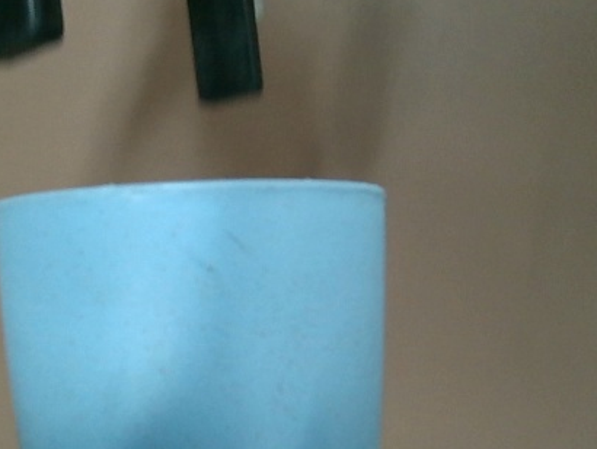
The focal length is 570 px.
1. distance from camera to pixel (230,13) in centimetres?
25.6
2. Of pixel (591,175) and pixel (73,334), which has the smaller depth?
pixel (73,334)
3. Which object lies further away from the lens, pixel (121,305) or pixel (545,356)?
pixel (545,356)
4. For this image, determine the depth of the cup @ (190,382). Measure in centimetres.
8.2
